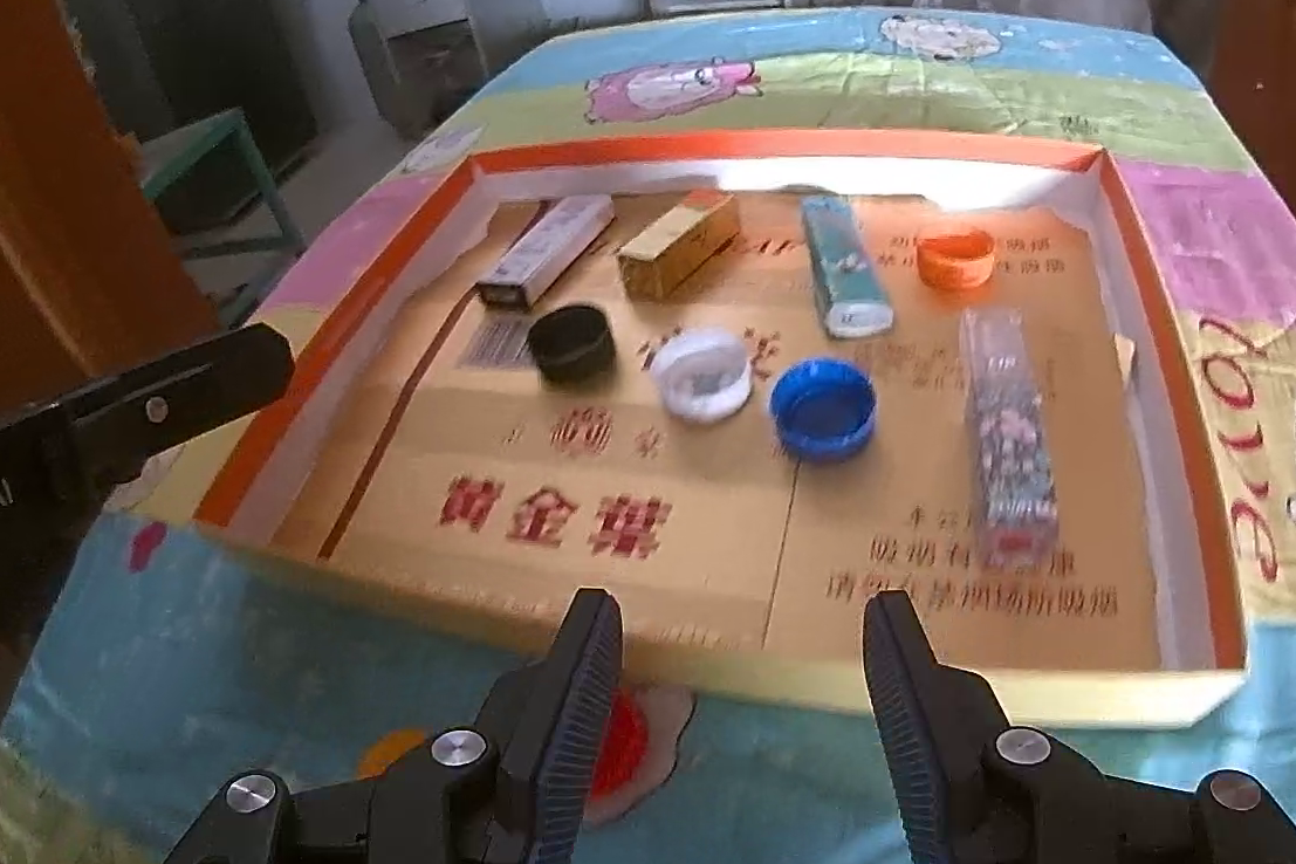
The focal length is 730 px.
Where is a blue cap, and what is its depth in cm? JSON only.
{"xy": [822, 404], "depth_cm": 21.3}
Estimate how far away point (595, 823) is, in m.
0.15
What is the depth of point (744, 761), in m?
0.16
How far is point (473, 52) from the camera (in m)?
1.71
